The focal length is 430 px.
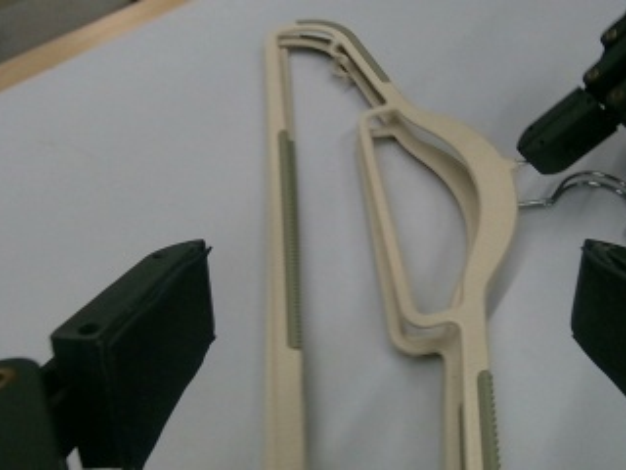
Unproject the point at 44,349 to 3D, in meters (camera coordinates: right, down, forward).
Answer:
(-0.130, 0.055, 0.216)

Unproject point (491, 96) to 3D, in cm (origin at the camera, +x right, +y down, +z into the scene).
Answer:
(13.0, -10.0, 29.7)

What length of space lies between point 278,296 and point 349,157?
0.108 metres

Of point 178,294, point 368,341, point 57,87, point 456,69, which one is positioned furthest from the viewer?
point 57,87

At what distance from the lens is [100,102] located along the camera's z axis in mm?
342

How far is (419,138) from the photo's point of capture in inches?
10.67

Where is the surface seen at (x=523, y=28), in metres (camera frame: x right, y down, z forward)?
(0.180, -0.176, 0.346)

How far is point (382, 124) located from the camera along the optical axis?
28.9 centimetres

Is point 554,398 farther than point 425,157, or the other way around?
point 425,157

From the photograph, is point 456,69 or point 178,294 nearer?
point 178,294

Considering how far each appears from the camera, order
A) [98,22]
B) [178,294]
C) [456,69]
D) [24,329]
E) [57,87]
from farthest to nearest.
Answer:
[98,22] > [57,87] > [456,69] > [24,329] > [178,294]

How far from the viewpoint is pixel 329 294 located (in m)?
0.215

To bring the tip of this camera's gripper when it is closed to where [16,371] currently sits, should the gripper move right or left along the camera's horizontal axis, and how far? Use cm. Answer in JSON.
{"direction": "left", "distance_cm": 6.2}

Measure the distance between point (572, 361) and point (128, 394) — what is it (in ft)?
0.605

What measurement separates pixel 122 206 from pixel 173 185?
32 millimetres

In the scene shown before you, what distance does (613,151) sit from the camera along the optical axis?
25.1 centimetres

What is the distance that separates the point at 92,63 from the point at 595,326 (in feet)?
1.382

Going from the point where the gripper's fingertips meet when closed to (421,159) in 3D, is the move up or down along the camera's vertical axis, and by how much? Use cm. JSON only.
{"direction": "up", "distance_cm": 5.5}

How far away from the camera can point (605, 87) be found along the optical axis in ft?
0.633

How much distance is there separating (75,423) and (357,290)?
0.159 meters

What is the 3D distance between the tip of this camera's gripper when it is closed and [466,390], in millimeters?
89

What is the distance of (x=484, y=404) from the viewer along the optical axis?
0.164 m

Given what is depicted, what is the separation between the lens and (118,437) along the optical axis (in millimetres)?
66

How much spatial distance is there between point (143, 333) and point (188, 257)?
0.021m

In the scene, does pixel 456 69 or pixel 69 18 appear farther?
pixel 69 18

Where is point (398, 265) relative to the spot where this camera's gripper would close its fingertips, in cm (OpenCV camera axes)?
(2.5, 0.8, 10.6)

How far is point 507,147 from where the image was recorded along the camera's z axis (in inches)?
10.39
